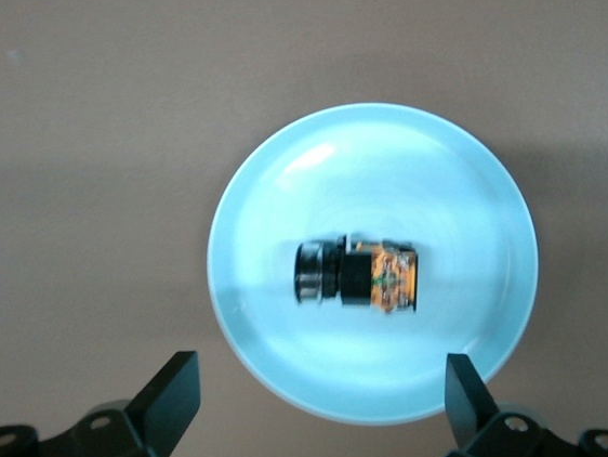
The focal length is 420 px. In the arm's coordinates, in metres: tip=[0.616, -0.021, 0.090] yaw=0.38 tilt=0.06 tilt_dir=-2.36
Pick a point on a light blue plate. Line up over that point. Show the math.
Light blue plate: pixel (372, 170)
Spot straight below the gripper: (340, 304)
Gap right in the picture ≈ 0.020 m
Gap up in the picture ≈ 0.080 m
Picture right, in the arm's axes = (cos(yaw), sin(yaw)) = (cos(0.38), sin(0.38)) = (0.929, 0.371)
Picture up, in the arm's axes = (-sin(yaw), cos(yaw)) = (-0.371, 0.929)
Move = gap right × picture right + gap up × picture up = 0.020 × (0.929, 0.371) + 0.080 × (-0.371, 0.929) = (-0.011, 0.082) m
Target = tip + move = (0.616, -0.021) + (-0.011, 0.082) = (0.605, 0.061) m
Distance to move = √((-0.011)² + 0.082²) = 0.083 m
Lined up already (within 0.02 m)? 0.083 ≥ 0.02, so no
